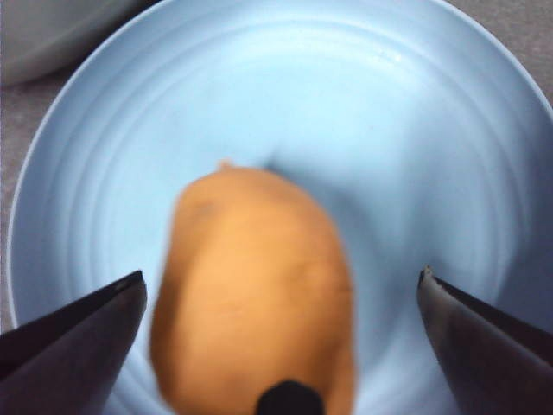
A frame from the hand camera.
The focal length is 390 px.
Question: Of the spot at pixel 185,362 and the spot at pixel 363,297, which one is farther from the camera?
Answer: spot at pixel 363,297

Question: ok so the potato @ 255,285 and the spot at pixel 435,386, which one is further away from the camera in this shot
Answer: spot at pixel 435,386

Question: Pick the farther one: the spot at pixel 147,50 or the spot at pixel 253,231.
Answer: spot at pixel 147,50

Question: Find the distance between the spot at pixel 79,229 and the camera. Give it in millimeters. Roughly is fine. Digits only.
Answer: 163

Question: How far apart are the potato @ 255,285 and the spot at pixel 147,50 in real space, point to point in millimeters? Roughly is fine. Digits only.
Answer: 118

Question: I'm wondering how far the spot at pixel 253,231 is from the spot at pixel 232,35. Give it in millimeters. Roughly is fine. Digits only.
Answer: 103

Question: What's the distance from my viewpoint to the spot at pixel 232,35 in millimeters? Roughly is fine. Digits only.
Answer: 168

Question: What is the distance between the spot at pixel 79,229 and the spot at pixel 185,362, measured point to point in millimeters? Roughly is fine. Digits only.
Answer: 91

